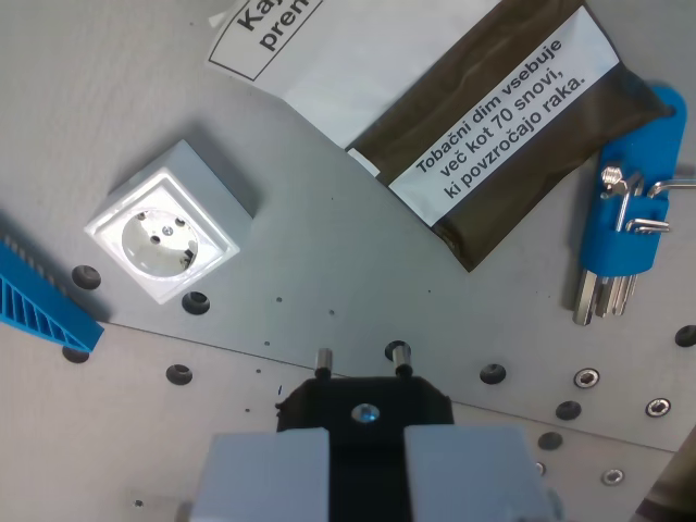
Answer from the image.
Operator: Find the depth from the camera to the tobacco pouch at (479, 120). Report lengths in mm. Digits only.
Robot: 367
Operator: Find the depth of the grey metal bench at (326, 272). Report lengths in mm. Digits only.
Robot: 422
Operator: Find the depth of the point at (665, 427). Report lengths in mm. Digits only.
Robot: 478
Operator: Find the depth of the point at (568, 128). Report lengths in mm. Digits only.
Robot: 355
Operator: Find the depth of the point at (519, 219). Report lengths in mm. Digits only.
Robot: 377
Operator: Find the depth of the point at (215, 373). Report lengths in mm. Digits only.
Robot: 457
